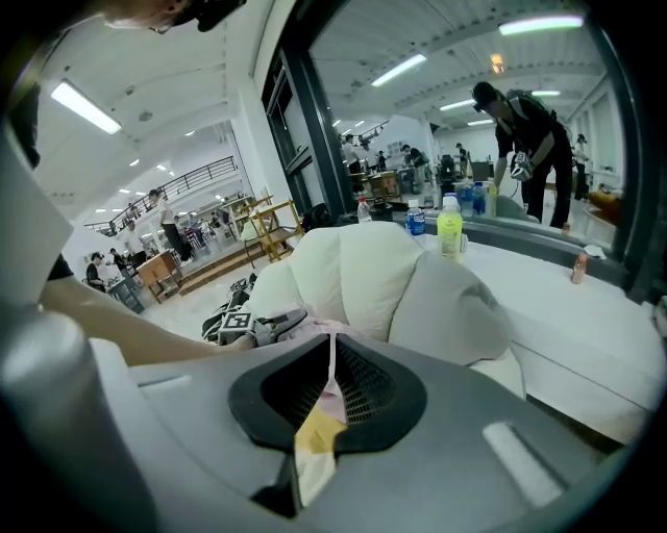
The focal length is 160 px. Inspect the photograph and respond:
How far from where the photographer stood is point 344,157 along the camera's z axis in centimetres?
111.9

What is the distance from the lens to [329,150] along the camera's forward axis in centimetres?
106.2

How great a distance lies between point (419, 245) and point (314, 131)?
1174 millimetres

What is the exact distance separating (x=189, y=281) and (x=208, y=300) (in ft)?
3.525

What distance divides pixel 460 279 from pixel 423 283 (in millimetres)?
73

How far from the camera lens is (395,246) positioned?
363mm

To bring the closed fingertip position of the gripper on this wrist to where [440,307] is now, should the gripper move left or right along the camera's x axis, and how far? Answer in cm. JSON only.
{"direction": "right", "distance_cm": 20.2}

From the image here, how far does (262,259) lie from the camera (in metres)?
2.265

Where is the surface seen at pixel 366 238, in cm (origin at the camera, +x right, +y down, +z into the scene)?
(8.5, -6.2, 40.8)

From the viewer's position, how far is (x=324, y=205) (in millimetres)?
1311

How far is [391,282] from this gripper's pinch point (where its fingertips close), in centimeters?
28.7

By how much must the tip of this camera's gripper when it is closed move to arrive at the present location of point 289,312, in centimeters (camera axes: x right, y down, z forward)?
(-9.6, 6.4, 24.2)

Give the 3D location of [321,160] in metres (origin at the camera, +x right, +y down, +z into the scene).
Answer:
(-0.093, -0.770, 1.074)

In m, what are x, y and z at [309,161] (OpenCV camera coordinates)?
(-0.245, -0.995, 1.399)

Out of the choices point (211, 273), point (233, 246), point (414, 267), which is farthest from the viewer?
point (233, 246)

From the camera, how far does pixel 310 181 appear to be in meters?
1.781

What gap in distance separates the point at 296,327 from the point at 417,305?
267 mm

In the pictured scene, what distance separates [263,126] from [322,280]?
211.5cm

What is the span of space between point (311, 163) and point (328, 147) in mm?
545

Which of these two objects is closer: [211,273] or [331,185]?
[331,185]

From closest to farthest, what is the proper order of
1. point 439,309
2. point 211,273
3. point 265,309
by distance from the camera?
point 439,309, point 265,309, point 211,273

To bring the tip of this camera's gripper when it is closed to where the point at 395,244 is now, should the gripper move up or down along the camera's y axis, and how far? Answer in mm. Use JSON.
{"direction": "up", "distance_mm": 97}

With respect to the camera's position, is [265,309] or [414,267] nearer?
[414,267]

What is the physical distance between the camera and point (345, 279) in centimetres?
44.7

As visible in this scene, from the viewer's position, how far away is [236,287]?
4.920 feet

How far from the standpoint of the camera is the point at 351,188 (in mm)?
1225
